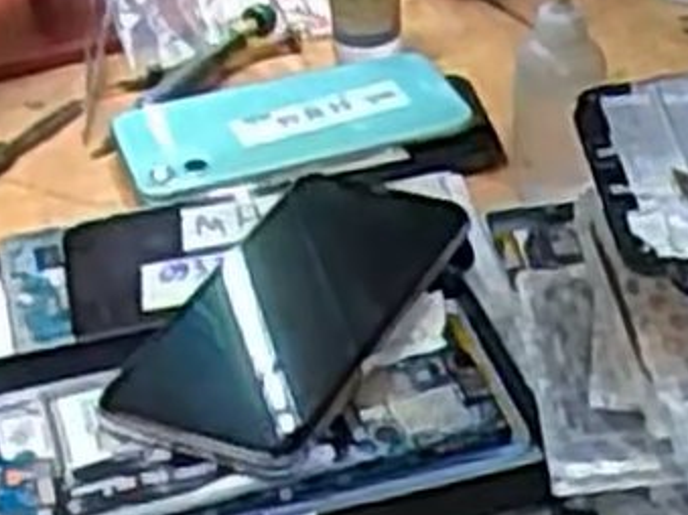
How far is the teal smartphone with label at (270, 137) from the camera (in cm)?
71.3
